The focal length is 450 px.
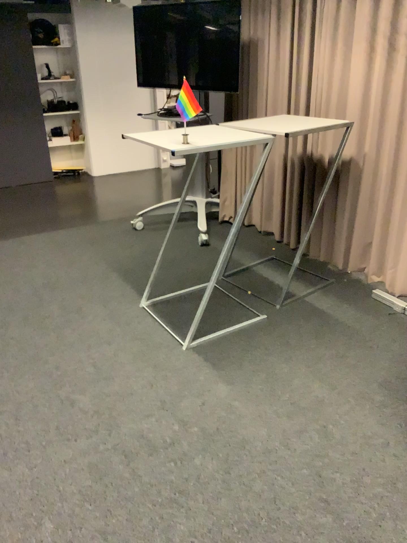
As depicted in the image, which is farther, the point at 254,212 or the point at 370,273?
the point at 254,212

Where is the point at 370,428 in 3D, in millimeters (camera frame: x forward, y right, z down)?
(1941, 722, 699)

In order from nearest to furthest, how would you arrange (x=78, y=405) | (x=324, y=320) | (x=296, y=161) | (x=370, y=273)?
1. (x=78, y=405)
2. (x=324, y=320)
3. (x=370, y=273)
4. (x=296, y=161)

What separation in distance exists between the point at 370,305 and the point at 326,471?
140 centimetres

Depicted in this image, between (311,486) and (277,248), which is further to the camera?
(277,248)

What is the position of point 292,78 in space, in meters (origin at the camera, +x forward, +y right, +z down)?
(3.37, 0.67, -1.39)

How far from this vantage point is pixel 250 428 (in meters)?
1.96

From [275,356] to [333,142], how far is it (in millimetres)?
1623

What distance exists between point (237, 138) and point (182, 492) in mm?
1616

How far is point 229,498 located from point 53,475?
2.26ft

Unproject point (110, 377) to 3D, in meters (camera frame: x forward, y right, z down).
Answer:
(2.31, -0.47, 0.57)

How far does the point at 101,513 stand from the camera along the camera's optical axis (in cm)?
161

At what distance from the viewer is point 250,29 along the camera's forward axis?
3.64 m

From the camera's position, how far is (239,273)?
3.36m

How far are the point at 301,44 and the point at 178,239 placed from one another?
181 cm

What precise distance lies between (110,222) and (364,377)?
3.02 metres

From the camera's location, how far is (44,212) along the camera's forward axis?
4.85m

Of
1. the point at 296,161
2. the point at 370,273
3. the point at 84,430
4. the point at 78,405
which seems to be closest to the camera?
the point at 84,430

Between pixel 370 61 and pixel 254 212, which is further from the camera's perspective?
pixel 254 212

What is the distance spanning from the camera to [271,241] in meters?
3.91

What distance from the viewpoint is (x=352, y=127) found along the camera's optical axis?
3.01 m

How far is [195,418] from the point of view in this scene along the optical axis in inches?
80.0

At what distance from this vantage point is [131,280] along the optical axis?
10.9 feet
